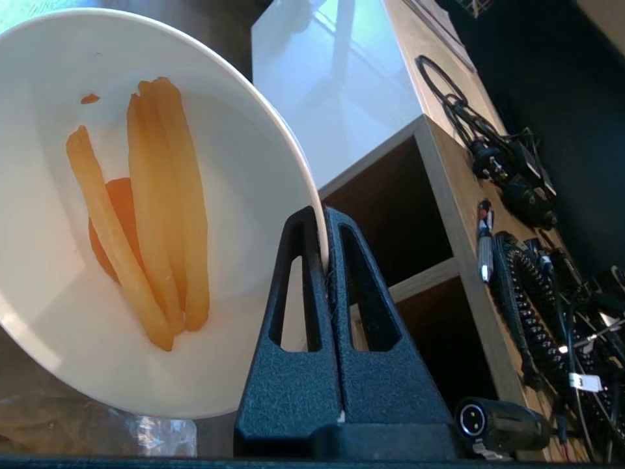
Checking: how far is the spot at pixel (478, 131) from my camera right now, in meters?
~0.526m
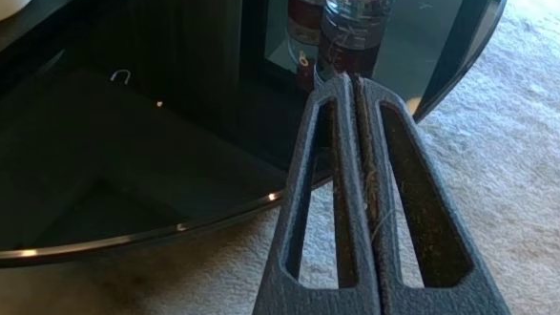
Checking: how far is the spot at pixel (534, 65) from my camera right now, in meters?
~1.152m
